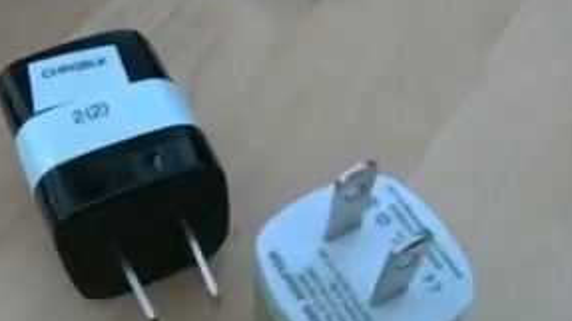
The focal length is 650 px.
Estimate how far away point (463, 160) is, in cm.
15.2
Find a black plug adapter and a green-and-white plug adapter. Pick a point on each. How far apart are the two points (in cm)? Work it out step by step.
Black plug adapter: at (126, 176), depth ~ 11.0 cm
Green-and-white plug adapter: at (365, 276), depth ~ 9.6 cm
Gap in the image plane ~ 4.2 cm
Depth gap = 11.0 - 9.6 = 1.4 cm
Total distance = sqrt(gap in the image plane**2 + depth gap**2) = sqrt(4.2**2 + 1.4**2) = 4.4 cm
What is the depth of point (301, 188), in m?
0.146
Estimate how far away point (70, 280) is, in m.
0.133
